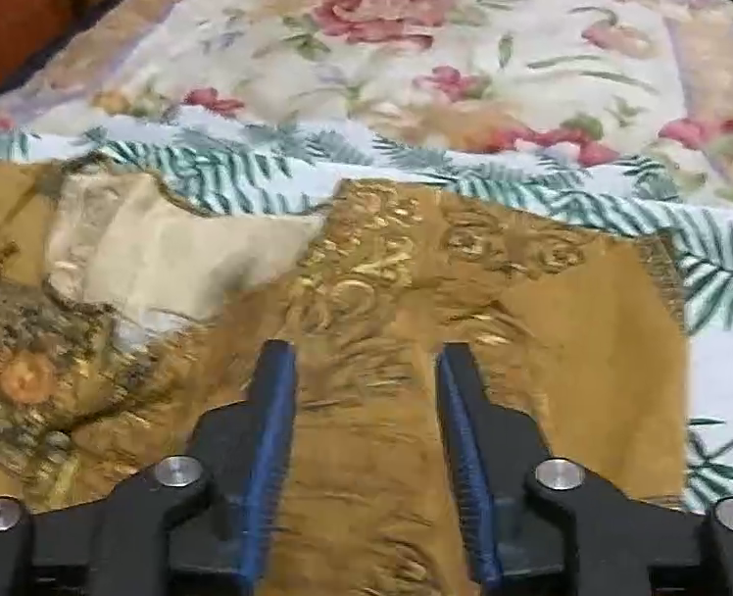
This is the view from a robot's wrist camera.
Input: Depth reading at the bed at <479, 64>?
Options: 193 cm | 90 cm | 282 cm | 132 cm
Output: 90 cm
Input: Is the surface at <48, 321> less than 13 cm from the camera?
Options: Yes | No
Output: No
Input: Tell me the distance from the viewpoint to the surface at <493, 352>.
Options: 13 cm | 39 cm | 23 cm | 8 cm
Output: 23 cm
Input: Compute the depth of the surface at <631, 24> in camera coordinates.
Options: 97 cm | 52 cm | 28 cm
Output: 97 cm
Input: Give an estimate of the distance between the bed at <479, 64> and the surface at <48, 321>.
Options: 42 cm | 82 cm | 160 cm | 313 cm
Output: 82 cm
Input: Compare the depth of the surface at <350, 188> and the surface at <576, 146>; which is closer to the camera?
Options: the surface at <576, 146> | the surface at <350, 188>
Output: the surface at <350, 188>
